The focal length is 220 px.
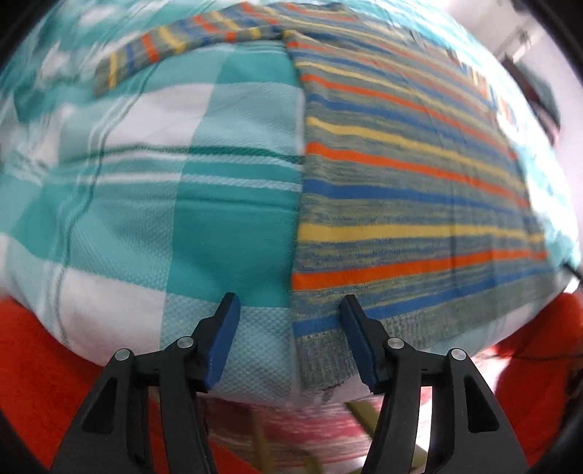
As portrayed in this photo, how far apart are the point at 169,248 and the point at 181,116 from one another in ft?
0.337

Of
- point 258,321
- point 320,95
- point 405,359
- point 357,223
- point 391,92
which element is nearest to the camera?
point 405,359

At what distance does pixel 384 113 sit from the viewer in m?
0.166

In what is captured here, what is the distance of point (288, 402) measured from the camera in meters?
0.106

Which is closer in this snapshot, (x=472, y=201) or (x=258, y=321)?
(x=258, y=321)

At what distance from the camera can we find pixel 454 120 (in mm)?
190

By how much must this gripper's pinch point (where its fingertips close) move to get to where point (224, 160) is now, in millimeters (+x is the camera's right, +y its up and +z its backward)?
(-41, 86, -2)

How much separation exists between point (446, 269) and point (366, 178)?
0.307 ft

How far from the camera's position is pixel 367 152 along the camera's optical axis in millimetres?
151

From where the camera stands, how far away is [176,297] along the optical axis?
0.350 ft

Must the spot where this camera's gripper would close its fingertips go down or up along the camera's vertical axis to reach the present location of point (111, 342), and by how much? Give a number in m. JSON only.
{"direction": "down", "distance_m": 0.024}

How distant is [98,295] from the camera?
0.095 metres

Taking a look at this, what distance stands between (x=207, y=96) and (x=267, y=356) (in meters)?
0.189

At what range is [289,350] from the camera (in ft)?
0.357

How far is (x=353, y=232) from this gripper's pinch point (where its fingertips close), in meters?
0.057

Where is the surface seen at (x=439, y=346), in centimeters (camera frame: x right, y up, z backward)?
(10.9, -7.6, -12.2)

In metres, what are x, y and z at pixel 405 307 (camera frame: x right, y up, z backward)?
(0.075, -0.043, -0.128)

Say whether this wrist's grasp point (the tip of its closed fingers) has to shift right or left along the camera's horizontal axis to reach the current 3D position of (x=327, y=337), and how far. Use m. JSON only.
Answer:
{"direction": "right", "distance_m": 0.021}

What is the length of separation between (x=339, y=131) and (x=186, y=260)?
137mm

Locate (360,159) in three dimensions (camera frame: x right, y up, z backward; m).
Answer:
(0.052, 0.059, -0.149)

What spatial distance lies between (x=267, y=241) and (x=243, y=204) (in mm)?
26

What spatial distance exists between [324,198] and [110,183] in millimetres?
147

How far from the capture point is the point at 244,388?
101 millimetres

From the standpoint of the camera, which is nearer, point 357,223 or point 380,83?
point 357,223

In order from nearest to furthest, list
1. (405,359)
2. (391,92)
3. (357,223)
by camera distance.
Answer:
(405,359) → (357,223) → (391,92)

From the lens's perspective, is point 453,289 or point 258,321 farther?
point 453,289

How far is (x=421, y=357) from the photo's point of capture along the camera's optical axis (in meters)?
0.070
